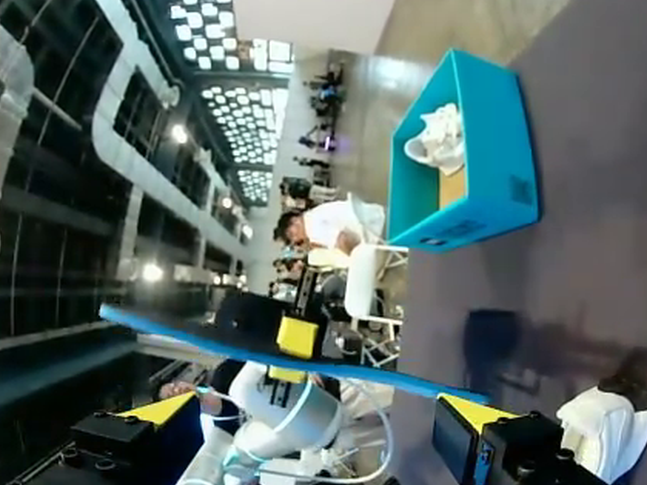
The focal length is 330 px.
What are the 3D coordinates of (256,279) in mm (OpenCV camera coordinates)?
(-1547, 839, 7354)

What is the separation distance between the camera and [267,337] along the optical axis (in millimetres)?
287

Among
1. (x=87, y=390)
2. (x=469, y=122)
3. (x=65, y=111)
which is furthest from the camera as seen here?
(x=87, y=390)

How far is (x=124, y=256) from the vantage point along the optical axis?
5696 millimetres

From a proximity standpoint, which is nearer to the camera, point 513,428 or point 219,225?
point 513,428

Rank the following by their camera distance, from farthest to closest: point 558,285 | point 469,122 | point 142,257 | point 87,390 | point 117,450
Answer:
point 142,257, point 87,390, point 469,122, point 558,285, point 117,450

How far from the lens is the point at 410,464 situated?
0.691 meters

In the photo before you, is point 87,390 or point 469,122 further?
point 87,390

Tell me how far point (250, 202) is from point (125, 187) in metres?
3.044

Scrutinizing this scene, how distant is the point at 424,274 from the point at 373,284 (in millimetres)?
1038

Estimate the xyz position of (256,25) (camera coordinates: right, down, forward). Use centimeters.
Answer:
(-119.7, -407.3, 495.2)

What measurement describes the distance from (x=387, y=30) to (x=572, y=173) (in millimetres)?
5522

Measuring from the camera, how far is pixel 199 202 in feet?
24.864

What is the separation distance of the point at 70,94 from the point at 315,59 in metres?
5.137

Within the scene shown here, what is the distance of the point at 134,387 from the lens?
594.9cm

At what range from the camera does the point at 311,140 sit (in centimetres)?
737.4

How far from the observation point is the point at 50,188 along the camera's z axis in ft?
11.809

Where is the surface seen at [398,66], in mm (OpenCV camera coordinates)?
(1011, -2435, 3913)

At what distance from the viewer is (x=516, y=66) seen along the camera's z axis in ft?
1.558

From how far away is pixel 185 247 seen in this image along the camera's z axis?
24.302ft

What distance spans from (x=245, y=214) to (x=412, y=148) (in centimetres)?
724.1

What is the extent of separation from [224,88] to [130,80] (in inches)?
103.36

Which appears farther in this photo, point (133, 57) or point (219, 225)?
point (219, 225)
